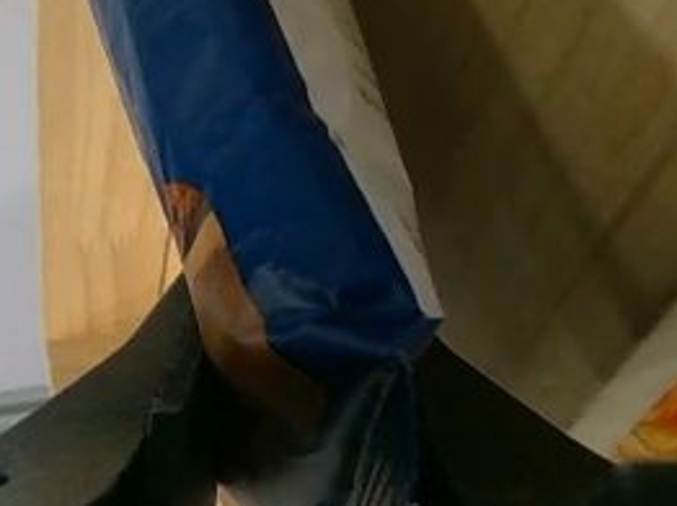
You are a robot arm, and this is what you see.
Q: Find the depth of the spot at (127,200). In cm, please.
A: 38.2
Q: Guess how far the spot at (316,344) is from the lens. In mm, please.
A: 102
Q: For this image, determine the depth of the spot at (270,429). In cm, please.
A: 10.9
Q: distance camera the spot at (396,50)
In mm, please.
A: 187
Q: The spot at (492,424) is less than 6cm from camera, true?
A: Nope
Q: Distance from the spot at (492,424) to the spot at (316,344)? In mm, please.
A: 20
